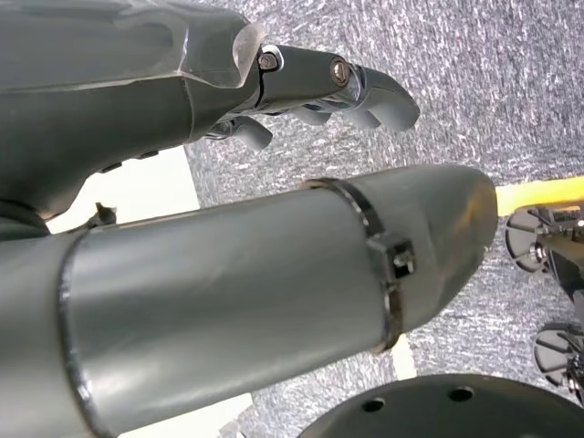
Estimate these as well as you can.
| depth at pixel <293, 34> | 73.9 cm |
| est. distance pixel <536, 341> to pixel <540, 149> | 29.2 cm |
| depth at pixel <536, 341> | 57.2 cm |
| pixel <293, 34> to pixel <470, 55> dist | 34.0 cm |
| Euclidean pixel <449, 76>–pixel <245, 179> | 50.8 cm |
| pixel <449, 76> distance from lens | 56.1 cm |
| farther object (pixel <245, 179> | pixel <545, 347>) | pixel <245, 179> |
